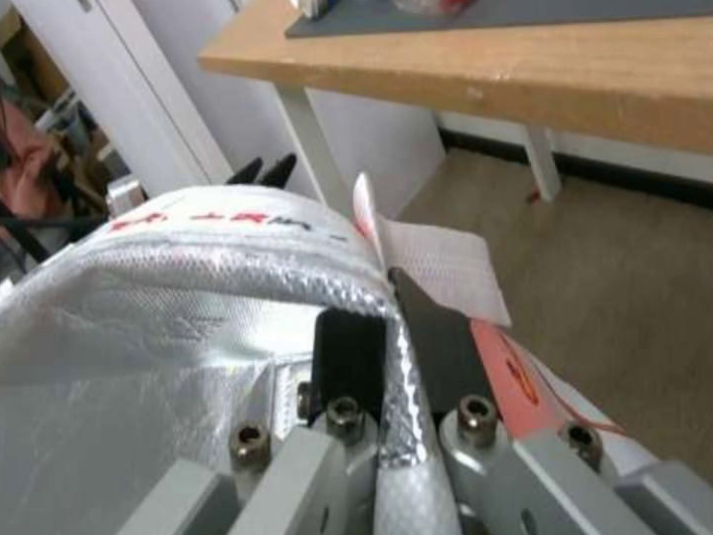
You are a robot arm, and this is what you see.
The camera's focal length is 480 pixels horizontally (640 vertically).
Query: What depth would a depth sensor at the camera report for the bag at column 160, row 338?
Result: 17.5 cm
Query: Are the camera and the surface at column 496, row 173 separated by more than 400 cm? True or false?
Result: false
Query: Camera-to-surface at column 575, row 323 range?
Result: 102.9 cm
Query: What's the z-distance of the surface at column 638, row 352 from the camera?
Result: 92.0 cm
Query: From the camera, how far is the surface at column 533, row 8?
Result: 27.2 cm
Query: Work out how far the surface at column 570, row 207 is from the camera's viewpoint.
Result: 121.7 cm
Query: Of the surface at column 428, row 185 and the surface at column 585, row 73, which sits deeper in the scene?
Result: the surface at column 428, row 185
